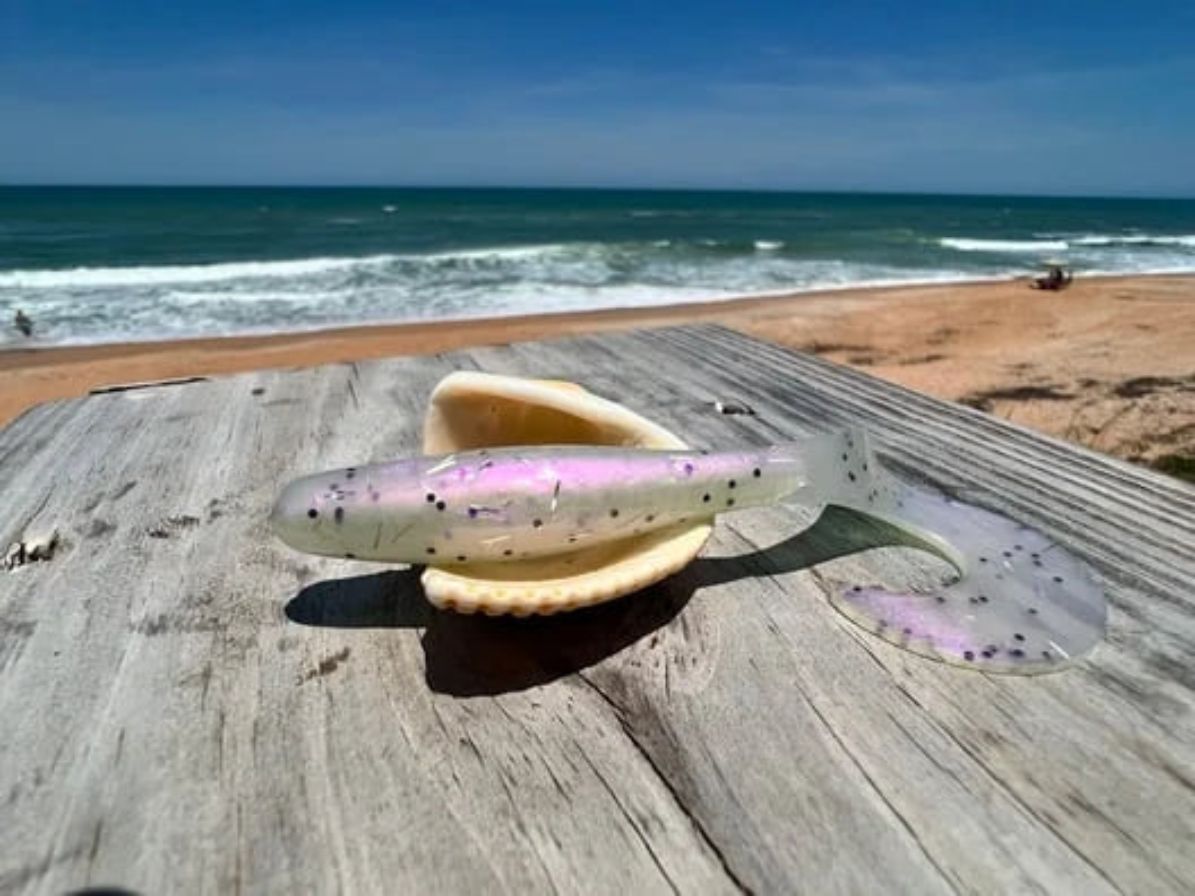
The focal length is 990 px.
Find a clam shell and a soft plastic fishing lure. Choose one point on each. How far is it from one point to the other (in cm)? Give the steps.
Clam shell: pixel (548, 426), depth ≈ 13.2 cm
Soft plastic fishing lure: pixel (686, 485), depth ≈ 11.4 cm
Offset across the image ≈ 1.8 cm
Depth offset = 13.2 - 11.4 = 1.8 cm
Distance = sqrt(offset across the image^2 + depth offset^2) = sqrt(1.8^2 + 1.8^2) = 2.5 cm
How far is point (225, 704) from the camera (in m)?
0.105
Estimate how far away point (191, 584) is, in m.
0.128
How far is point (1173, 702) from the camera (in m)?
0.104
